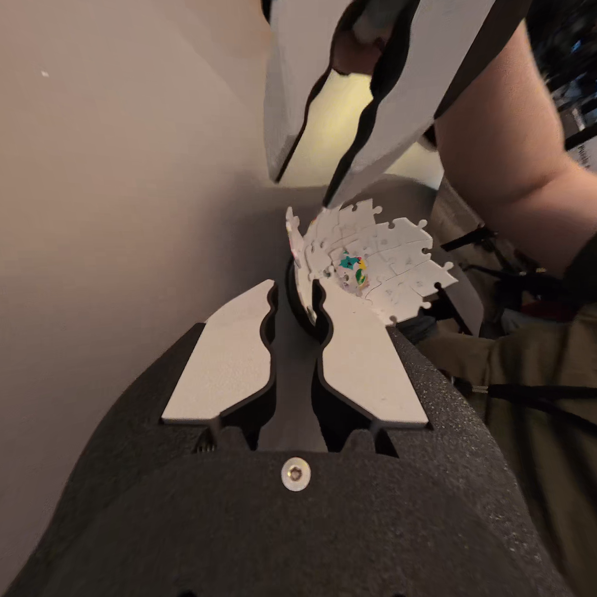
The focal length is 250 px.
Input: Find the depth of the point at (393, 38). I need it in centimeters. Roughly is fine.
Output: Its depth is about 10 centimeters.
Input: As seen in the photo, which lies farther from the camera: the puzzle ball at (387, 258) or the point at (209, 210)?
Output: The puzzle ball at (387, 258) sits farther back.
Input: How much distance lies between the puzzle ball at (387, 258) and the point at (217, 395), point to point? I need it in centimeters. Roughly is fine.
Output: Best guess: 18 centimeters.
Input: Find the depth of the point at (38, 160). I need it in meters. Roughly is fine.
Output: I'd say 0.13 meters.
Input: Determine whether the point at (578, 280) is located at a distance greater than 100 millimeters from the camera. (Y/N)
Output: Y.
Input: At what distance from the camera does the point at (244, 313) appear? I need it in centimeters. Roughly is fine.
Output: Roughly 10 centimeters.
